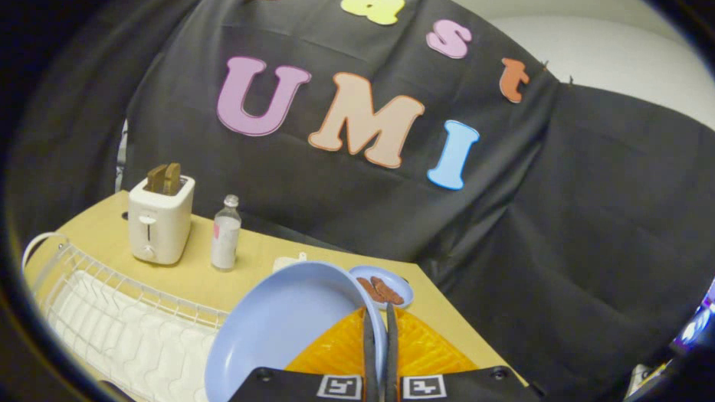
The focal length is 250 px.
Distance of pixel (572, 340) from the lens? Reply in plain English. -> The picture puts pixel (572, 340) at a depth of 575 millimeters.
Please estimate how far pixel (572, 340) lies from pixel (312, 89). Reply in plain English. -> The segment joining pixel (572, 340) and pixel (312, 89) has a length of 1542 millimeters.
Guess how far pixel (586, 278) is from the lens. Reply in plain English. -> From the lens, pixel (586, 278) is about 661 millimeters away.
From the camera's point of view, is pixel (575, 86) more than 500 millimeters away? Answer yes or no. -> Yes
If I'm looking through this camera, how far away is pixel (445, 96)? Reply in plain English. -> The camera's distance to pixel (445, 96) comes out to 899 millimeters.
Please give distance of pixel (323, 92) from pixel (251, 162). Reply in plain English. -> As the crow flies, pixel (323, 92) to pixel (251, 162) is 376 millimeters.
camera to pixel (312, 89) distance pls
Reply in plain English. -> Looking through the camera, pixel (312, 89) is about 795 millimeters away.
